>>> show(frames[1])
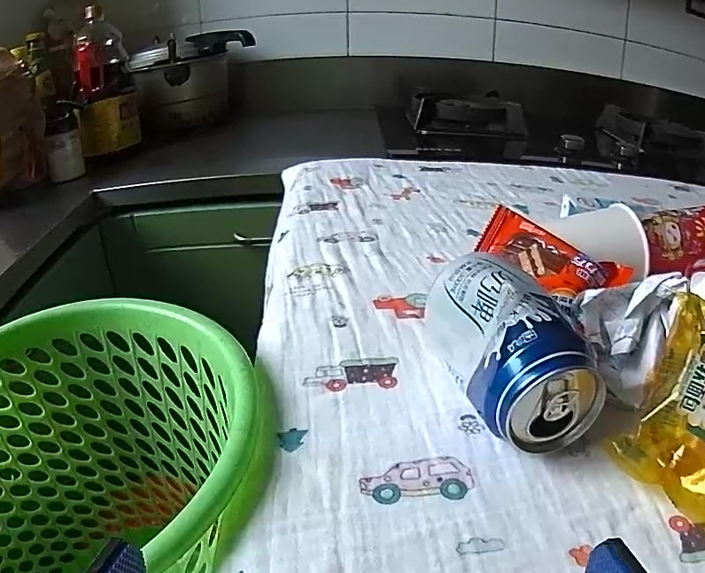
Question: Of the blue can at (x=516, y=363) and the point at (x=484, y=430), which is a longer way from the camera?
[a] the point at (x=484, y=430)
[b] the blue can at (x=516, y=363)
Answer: a

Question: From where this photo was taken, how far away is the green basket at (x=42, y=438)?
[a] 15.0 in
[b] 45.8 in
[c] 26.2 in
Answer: a

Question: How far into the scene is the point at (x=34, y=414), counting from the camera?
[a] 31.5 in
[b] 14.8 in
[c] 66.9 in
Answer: b

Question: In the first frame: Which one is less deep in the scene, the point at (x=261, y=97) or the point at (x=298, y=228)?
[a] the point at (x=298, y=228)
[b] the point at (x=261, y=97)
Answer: a

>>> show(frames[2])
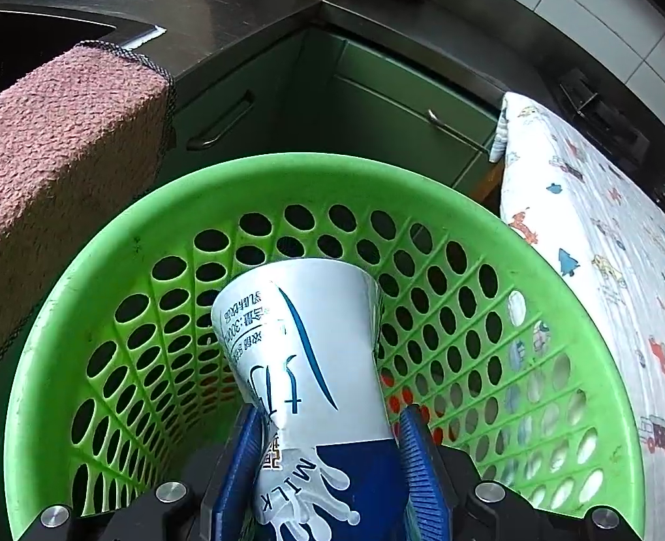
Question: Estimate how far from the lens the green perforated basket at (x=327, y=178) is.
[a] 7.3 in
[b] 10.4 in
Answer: a

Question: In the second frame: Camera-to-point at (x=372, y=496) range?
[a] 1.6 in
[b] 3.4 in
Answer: b

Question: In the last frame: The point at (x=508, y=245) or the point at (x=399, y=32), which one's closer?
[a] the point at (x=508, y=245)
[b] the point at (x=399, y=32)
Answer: a

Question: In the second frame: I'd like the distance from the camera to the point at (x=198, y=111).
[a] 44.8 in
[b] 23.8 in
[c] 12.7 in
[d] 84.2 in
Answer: c

